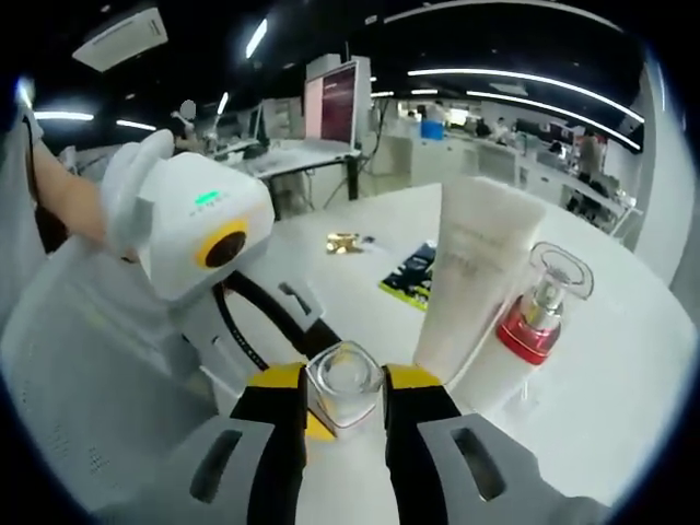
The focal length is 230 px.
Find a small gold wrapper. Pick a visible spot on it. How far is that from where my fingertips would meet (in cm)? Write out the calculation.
Where the fingertips would meet: at (365, 358), depth ≈ 12.8 cm
Small gold wrapper: at (339, 243), depth ≈ 42.1 cm
Ahead = object depth − fingertip depth = 42.1 − 12.8 = 29.3 cm
Right of the fingertips ≈ -2.3 cm
Down from the fingertips ≈ -9.3 cm
Distance = √(ahead² + right² + down²) = √(29.3² + (-2.3)² + (-9.3)²) = 30.8 cm
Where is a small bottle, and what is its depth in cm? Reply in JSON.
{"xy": [526, 334], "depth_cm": 8.7}
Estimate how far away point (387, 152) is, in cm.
329.2
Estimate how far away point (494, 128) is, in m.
3.603
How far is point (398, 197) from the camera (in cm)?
62.7
